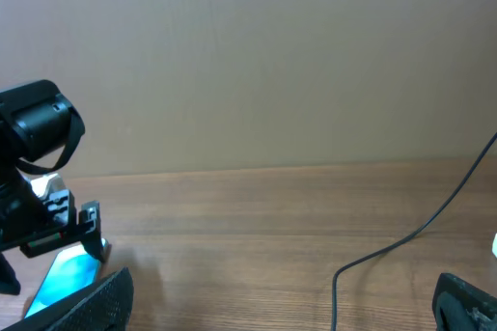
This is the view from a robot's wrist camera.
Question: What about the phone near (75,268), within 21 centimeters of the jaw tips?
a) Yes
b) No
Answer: b

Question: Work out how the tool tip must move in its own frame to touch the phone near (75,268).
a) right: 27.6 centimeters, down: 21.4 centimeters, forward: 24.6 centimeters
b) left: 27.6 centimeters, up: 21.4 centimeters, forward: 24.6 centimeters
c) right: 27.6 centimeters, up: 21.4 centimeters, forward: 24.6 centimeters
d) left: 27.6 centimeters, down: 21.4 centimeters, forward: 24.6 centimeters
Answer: d

